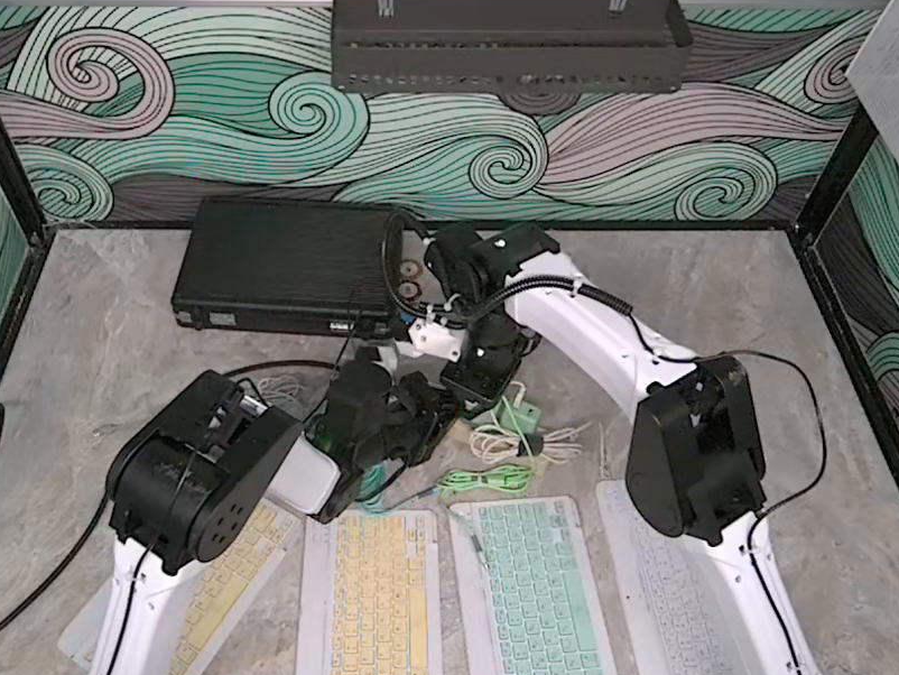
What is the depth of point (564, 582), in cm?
88.5
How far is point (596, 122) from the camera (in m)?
1.148
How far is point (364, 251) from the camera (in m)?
1.127
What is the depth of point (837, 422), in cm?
101.9
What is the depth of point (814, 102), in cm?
112.0
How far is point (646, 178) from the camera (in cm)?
122.2
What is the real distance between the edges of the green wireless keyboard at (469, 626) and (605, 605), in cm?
14.8
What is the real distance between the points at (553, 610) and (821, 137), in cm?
77.0
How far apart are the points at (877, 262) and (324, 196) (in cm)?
78.7
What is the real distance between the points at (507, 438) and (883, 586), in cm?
43.5
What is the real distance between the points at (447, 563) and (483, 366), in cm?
22.8
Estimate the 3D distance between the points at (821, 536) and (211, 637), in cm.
68.1
